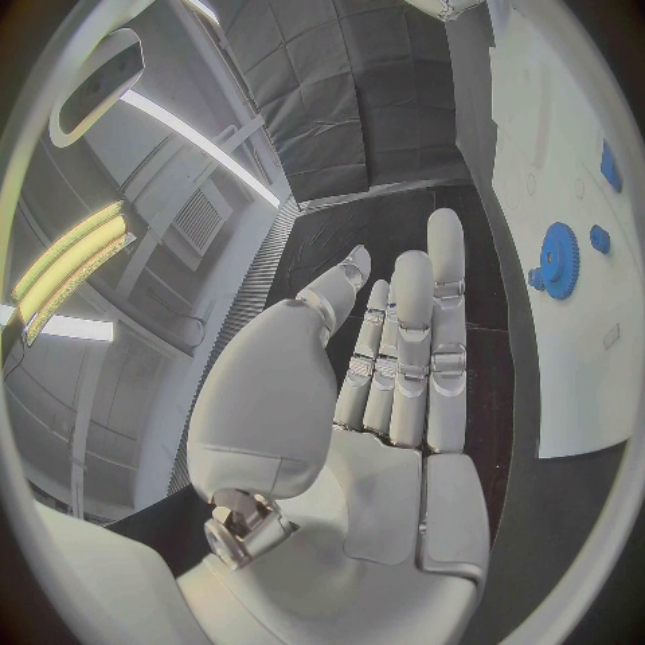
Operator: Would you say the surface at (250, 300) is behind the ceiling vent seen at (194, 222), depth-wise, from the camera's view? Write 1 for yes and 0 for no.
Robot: 0
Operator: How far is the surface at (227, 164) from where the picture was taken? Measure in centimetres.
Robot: 116.5 centimetres.
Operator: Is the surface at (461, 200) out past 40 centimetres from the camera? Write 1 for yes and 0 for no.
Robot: 1
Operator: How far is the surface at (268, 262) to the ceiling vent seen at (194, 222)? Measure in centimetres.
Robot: 100.1 centimetres.
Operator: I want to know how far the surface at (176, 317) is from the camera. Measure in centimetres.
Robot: 143.0 centimetres.
